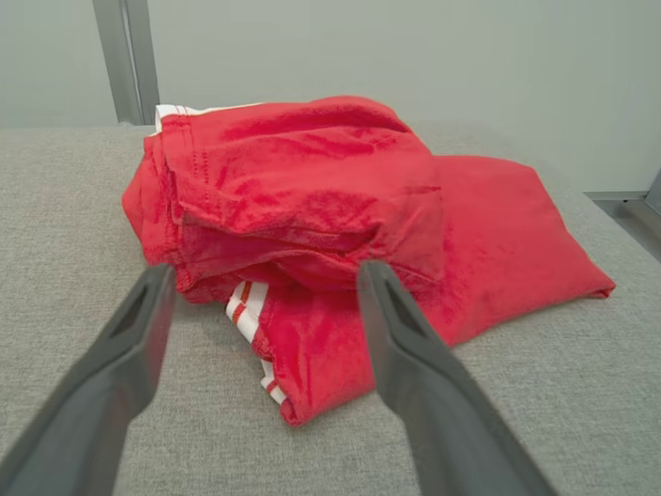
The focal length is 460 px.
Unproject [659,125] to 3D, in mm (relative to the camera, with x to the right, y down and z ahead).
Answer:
(551, -208, 866)

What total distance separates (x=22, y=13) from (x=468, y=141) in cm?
57.1

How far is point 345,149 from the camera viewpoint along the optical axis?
24.5 centimetres

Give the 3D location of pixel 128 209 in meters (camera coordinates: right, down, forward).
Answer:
(-0.100, -0.019, 0.219)

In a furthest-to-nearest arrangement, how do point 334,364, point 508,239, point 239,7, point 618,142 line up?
point 618,142 > point 239,7 > point 508,239 > point 334,364

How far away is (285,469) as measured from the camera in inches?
7.10

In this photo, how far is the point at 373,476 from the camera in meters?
0.18

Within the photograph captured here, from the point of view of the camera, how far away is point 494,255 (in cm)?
25.6

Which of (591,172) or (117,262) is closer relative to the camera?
(117,262)

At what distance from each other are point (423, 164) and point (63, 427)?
0.653 feet

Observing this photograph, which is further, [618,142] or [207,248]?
[618,142]

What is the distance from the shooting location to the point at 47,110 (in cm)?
62.0

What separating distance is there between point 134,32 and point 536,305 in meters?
0.60

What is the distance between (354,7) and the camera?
637mm

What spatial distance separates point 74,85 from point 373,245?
0.61 meters

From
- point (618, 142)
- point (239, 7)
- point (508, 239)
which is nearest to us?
point (508, 239)

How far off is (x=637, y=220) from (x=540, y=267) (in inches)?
35.61

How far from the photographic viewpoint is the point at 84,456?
2.40 inches

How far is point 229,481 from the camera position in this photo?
0.569 feet

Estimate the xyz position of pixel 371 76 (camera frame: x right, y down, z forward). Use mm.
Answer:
(60, -254, 703)

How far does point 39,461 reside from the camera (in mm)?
57

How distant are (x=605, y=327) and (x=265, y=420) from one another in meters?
0.18

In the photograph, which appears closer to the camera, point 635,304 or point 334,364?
point 334,364
